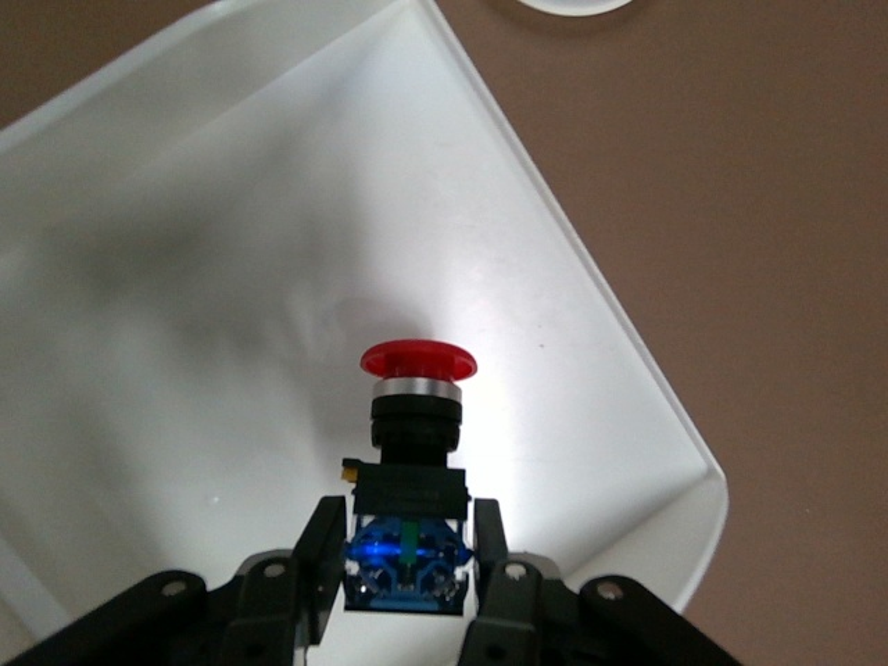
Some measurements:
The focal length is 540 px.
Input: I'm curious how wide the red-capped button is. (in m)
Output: That'd be about 0.012 meters.
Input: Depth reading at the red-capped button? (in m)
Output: Roughly 0.167 meters from the viewpoint.
